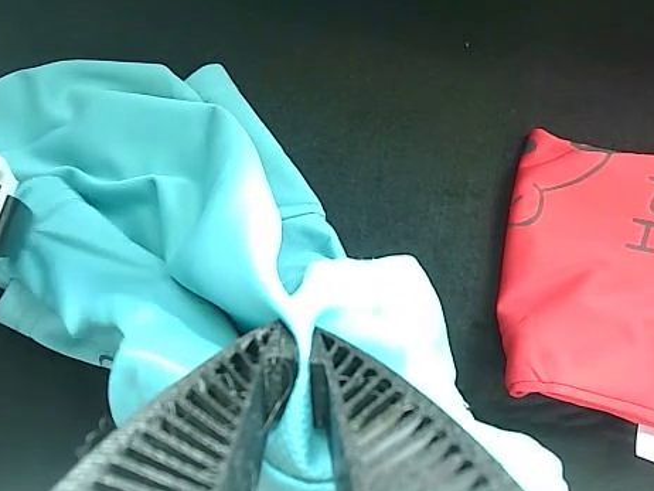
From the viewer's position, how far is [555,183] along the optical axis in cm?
32.1

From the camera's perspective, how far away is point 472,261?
0.332m

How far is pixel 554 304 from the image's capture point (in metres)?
0.302

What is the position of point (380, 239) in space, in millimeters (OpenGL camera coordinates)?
(28, 3, -333)

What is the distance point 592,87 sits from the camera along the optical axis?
35.4 cm

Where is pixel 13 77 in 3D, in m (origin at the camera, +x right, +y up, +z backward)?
(-0.149, 0.080, -0.305)

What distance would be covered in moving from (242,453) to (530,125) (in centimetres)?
29.2

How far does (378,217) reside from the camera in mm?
336

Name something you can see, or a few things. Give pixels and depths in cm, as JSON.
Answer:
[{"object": "folded red shirt", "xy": [646, 297], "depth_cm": 30.2}]

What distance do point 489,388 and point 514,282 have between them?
5.5 centimetres

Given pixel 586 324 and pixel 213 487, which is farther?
pixel 586 324

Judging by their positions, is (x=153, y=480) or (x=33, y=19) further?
(x=33, y=19)

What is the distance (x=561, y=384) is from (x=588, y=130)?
0.470 feet

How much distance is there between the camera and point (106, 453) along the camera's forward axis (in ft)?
0.307

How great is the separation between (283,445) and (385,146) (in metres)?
0.234

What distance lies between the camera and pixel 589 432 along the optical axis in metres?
0.320

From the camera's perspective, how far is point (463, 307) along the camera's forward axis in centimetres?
32.8
